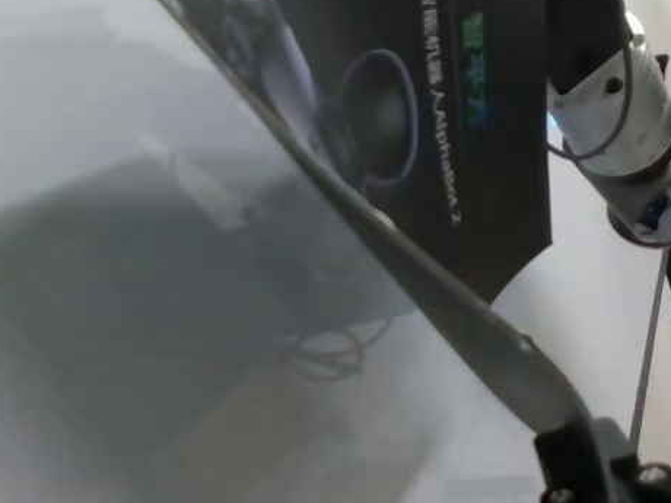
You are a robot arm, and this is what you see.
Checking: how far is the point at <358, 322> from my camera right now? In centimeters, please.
37.2 cm
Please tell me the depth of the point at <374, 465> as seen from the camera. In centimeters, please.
35.2 cm
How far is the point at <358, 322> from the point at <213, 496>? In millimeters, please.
125 mm
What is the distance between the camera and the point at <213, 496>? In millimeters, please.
265 mm
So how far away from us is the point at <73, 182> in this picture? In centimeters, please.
25.1 cm
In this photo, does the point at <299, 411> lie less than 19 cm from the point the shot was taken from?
no
